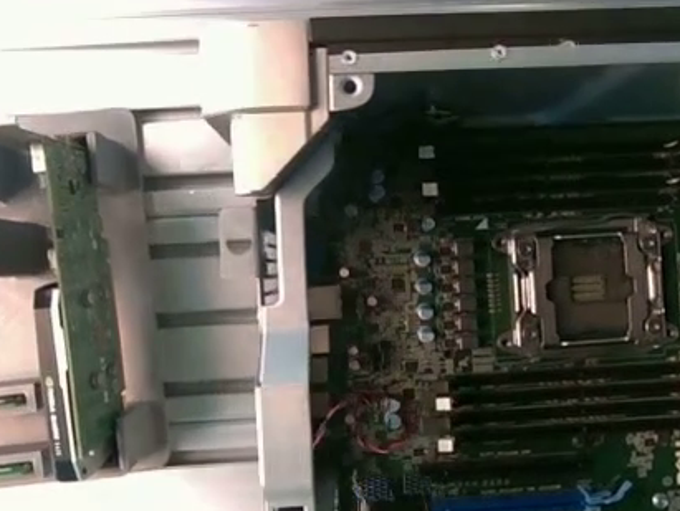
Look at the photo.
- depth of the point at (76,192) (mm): 323
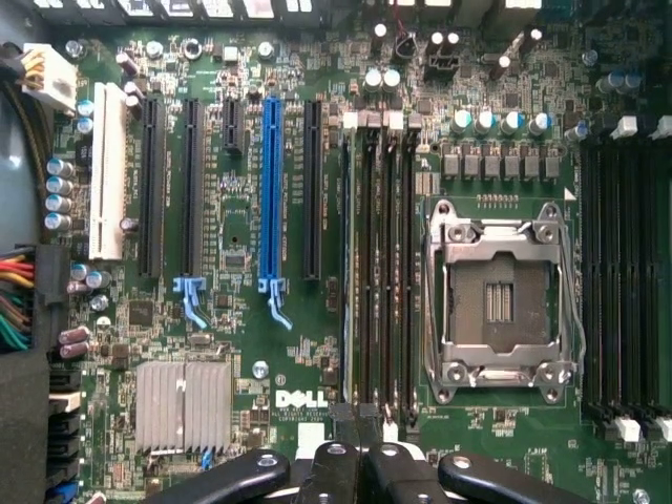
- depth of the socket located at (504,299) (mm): 210
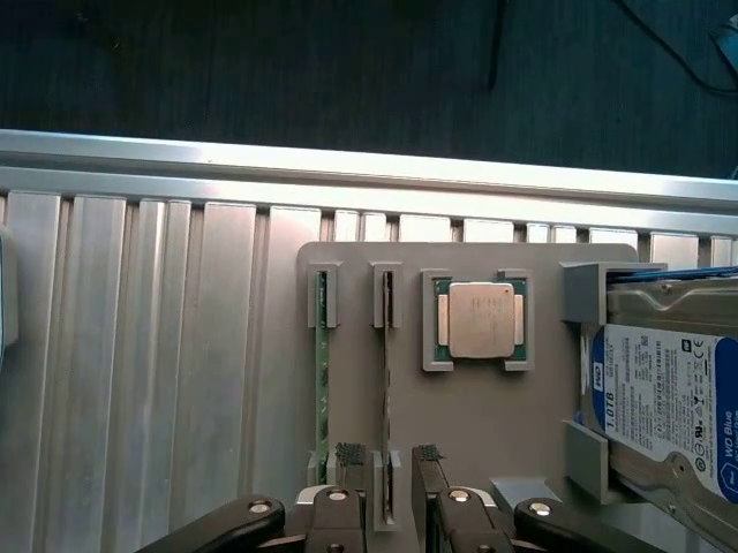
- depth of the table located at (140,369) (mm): 271
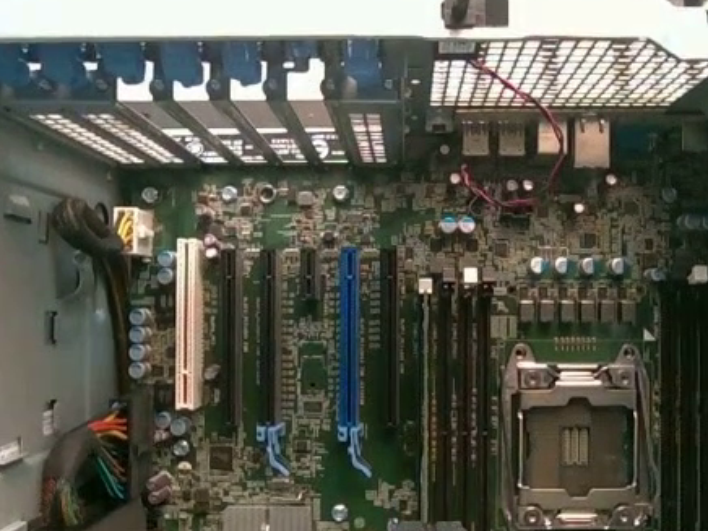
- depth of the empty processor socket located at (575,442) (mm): 316
